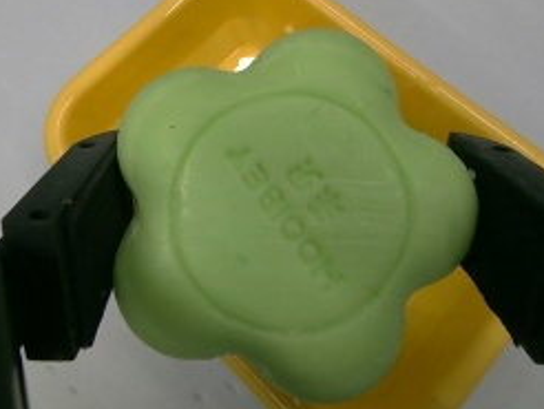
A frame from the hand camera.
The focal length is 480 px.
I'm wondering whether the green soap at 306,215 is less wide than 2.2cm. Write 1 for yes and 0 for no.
0
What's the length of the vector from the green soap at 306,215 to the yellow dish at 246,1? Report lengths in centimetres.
11cm.
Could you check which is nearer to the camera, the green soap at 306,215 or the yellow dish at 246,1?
The green soap.
